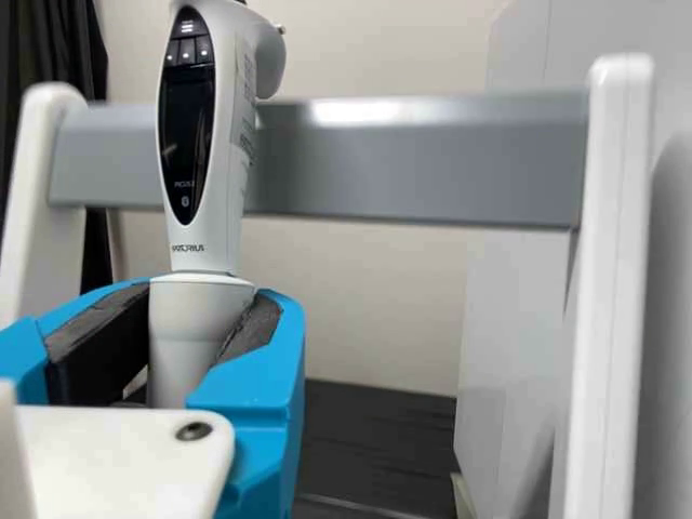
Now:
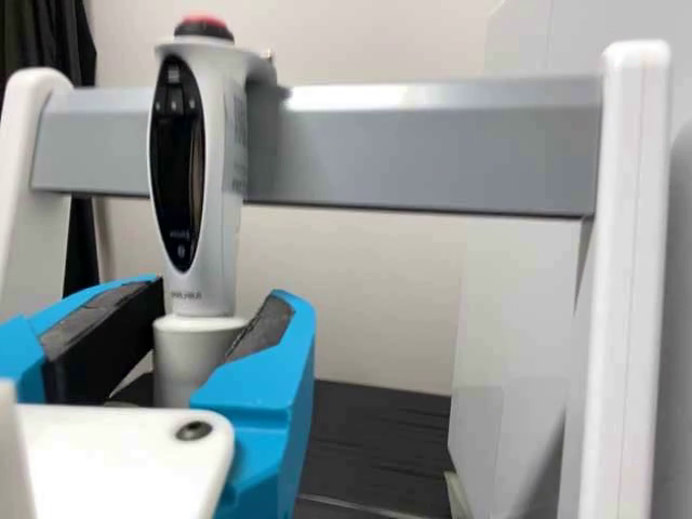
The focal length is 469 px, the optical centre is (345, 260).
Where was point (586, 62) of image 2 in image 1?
[578, 75]
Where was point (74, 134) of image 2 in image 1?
[88, 149]
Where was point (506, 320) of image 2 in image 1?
[507, 323]
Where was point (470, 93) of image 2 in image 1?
[463, 109]
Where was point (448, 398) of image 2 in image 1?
[453, 400]
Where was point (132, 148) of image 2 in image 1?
[143, 163]
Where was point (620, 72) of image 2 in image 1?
[604, 89]
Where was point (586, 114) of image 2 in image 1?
[573, 129]
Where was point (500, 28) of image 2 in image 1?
[499, 37]
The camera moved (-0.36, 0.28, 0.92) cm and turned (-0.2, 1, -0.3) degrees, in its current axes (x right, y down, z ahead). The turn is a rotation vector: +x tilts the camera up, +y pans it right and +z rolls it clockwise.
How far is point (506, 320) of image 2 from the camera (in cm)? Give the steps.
In image 1: (507, 323)
Lens distortion: small
With the camera's turn undone = (507, 323) rotated by (0.2, -1, 0.3) degrees = (497, 322)
Disparity in x = 497 - 506 = -9 px, too small to triangulate
Estimated depth ≈ 35.2 cm
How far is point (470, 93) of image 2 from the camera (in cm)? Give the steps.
In image 1: (463, 109)
Lens distortion: small
With the camera's turn undone = (463, 109) rotated by (0.2, -1, 0.3) degrees = (455, 108)
Disparity in x = 455 - 470 = -15 px
Pixels from centre = 455 - 345 = 110 px
Depth = (focal length · move right - pixels from centre · move ahead) / disparity = (469 · (-0.36) - 110 · 0.92) / (-15) = (-168.84 - 101.2) / (-15) = -270.04 / (-15) = 18.0 cm
